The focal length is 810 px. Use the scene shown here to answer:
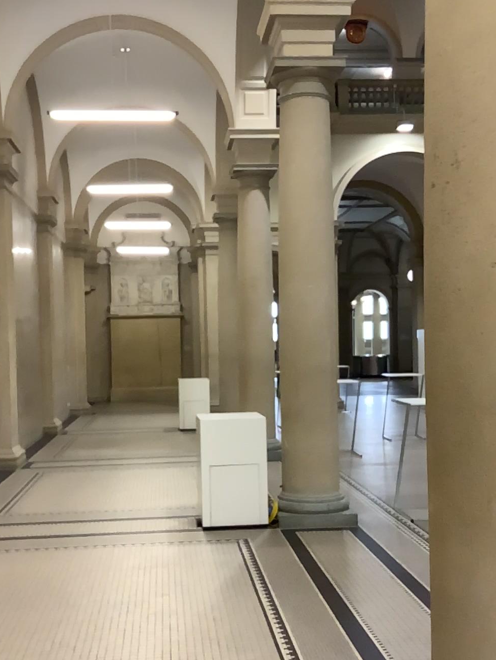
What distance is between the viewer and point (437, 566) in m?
3.29

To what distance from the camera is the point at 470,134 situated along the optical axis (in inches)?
127

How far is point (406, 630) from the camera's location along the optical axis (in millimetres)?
4470

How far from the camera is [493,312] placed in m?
3.20

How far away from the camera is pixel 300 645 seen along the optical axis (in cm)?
431

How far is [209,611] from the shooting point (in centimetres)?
487

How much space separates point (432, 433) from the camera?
333 centimetres

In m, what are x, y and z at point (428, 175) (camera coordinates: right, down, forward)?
(0.74, -0.63, 3.38)

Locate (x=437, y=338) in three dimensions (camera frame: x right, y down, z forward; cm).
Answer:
(76, 4, 332)

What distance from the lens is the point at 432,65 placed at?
3345 mm

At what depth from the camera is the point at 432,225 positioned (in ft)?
10.9
